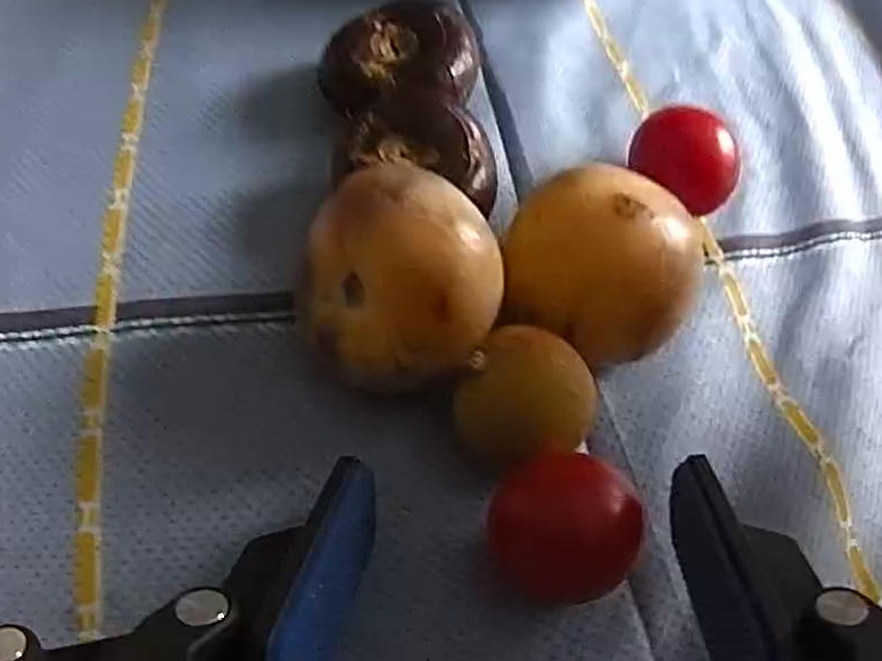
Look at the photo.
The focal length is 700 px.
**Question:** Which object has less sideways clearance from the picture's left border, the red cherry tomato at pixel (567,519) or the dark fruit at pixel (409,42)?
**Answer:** the dark fruit

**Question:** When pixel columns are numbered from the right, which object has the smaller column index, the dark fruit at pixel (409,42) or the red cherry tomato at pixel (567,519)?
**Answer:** the red cherry tomato

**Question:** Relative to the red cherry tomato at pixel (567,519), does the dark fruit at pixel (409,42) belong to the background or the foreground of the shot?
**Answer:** the background

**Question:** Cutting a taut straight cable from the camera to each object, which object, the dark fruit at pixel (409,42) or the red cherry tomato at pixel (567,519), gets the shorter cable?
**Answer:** the red cherry tomato

